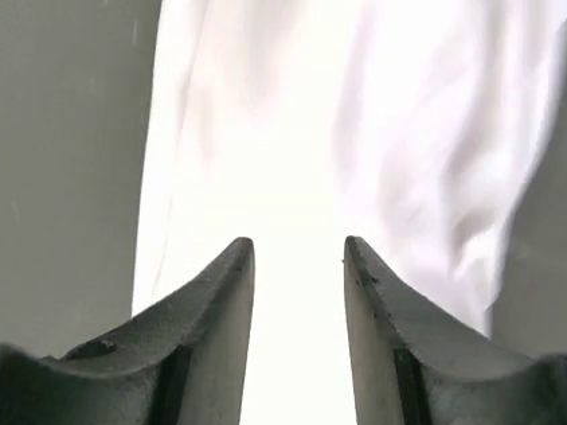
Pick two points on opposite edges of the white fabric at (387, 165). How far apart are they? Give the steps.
Physical span ≈ 15.9 cm
Edges: (148, 139), (526, 181)
Span in the image = √((526 - 148)² + (181 - 139)²) = 380 px
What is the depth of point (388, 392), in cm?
7.2
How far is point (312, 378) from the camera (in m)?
0.24
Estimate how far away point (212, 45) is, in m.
0.21
